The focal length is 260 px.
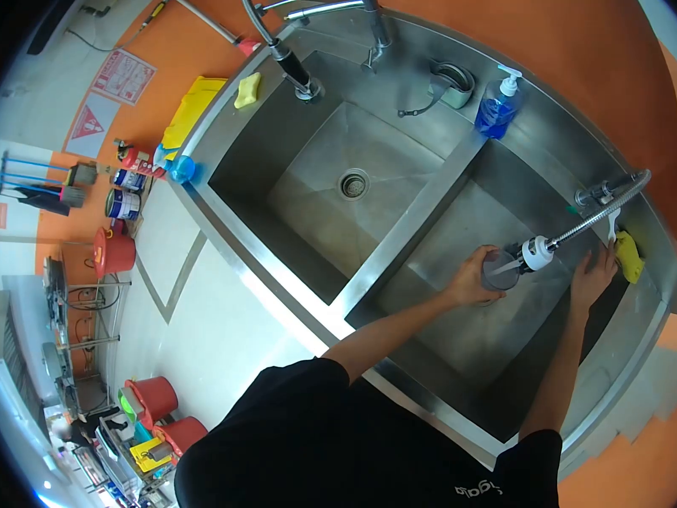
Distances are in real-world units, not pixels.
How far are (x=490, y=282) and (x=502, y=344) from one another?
17.64 inches

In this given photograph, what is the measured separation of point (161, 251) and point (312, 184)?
5.802ft

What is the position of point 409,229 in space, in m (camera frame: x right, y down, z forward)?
(0.137, -0.048, 0.489)

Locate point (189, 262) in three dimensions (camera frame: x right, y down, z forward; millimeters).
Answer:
(-1150, 64, 1755)

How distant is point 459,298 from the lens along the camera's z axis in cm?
40.9

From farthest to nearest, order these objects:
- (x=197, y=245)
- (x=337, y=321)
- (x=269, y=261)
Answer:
(x=197, y=245)
(x=269, y=261)
(x=337, y=321)

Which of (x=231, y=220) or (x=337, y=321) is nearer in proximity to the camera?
(x=337, y=321)

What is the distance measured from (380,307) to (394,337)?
35.6 cm

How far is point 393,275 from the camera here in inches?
29.82

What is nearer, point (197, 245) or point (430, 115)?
point (430, 115)

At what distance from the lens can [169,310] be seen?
1.843 meters

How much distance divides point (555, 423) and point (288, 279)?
58.9 cm

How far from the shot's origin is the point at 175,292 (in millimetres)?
1804

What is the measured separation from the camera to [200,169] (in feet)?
2.240

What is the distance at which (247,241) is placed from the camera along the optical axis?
0.599m

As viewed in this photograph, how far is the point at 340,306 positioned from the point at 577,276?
0.477 metres

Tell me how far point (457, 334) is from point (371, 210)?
0.506m

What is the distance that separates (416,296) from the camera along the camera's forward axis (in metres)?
0.769

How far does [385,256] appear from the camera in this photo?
1.647 ft

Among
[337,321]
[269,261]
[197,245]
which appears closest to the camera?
[337,321]

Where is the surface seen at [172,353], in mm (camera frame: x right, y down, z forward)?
(-1506, 865, 1844)

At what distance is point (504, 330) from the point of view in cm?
69.7
